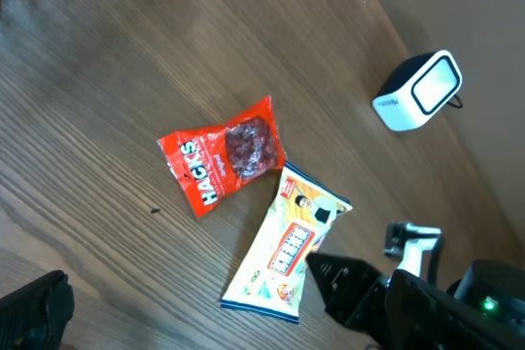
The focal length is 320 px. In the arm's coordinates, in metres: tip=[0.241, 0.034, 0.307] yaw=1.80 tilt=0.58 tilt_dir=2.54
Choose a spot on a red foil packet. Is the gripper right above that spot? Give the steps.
Red foil packet: pixel (220, 155)
Going straight down, the gripper lands at: (113, 183)
Error right in the picture ≈ 0.128 m
Error up in the picture ≈ 0.036 m
Picture right, in the arm's axes = (cos(yaw), sin(yaw)) = (cos(1.80), sin(1.80)) = (-0.227, 0.974)
Picture up, in the arm's axes = (-sin(yaw), cos(yaw)) = (-0.974, -0.227)
Move = error right · picture right + error up · picture up = 0.128 · (-0.227, 0.974) + 0.036 · (-0.974, -0.227) = (-0.064, 0.117) m
Target = tip + move = (0.241, 0.034) + (-0.064, 0.117) = (0.177, 0.151) m
Length of the move = √((-0.064)² + 0.117²) = 0.133 m
Lined up (within 0.02 m)? 0.133 ≥ 0.02, so no
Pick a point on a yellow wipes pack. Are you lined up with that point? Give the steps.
Yellow wipes pack: pixel (264, 291)
Going straight down, the gripper lands at: (113, 183)
Error right in the picture ≈ 0.218 m
Error up in the picture ≈ -0.176 m
Picture right, in the arm's axes = (cos(yaw), sin(yaw)) = (cos(1.80), sin(1.80)) = (-0.227, 0.974)
Picture up, in the arm's axes = (-sin(yaw), cos(yaw)) = (-0.974, -0.227)
Move = error right · picture right + error up · picture up = 0.218 · (-0.227, 0.974) + (-0.176) · (-0.974, -0.227) = (0.122, 0.252) m
Target = tip + move = (0.241, 0.034) + (0.122, 0.252) = (0.363, 0.286) m
Length of the move = √(0.122² + 0.252²) = 0.280 m
Lined up (within 0.02 m)? 0.280 ≥ 0.02, so no
